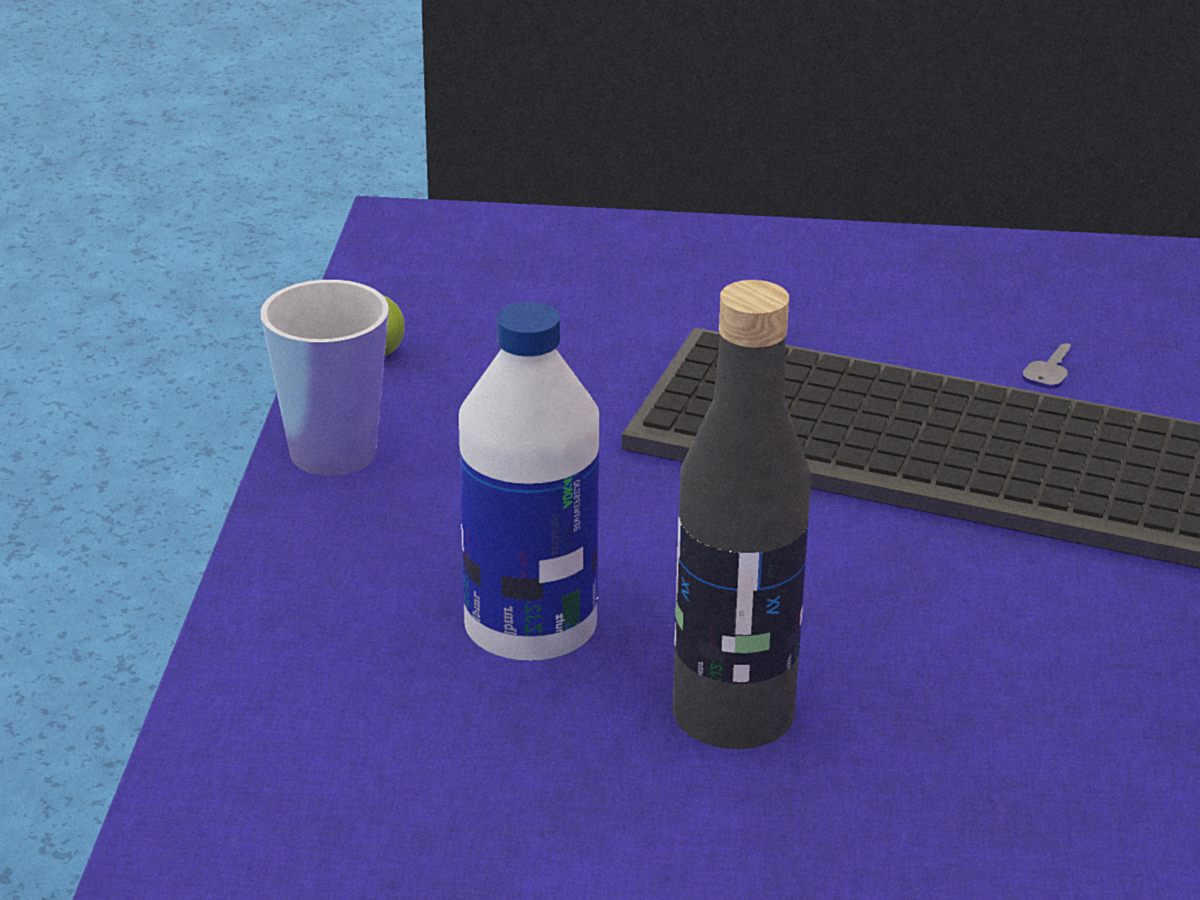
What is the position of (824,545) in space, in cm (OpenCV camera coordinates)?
(12.1, 5.2, 127.8)

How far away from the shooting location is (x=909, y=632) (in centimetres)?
121.3

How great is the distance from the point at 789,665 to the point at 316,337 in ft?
1.224

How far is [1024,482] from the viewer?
1.301 meters

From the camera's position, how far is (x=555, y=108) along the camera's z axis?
196.7 cm

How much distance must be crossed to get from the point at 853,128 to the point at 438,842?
102.2 centimetres

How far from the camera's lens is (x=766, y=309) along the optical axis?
1.024 metres

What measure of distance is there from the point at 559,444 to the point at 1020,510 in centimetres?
29.5

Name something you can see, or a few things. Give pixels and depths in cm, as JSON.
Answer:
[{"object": "bottle", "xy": [742, 538], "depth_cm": 106.7}, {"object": "keyboard", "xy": [962, 449], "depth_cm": 133.1}]

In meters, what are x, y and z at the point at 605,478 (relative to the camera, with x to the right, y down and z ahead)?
(0.003, 0.016, 1.331)

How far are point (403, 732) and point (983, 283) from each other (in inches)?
22.51

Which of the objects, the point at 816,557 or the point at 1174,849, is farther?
the point at 816,557

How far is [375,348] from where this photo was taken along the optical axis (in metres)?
1.295

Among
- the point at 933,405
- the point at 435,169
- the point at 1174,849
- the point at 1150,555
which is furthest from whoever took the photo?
the point at 435,169

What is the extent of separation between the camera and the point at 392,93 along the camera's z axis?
10.898 feet

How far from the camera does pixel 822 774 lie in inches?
44.03

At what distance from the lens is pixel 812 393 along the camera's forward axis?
137.8 centimetres
